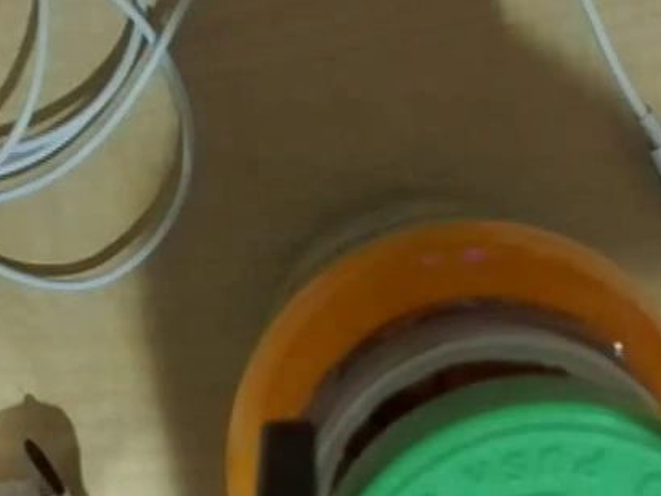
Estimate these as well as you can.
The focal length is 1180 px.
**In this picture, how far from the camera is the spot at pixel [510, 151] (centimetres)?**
Close to 35.0 centimeters.

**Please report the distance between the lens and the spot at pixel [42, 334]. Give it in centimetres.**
About 35.4 centimeters.

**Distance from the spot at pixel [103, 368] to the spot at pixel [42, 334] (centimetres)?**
roughly 2.1 centimeters

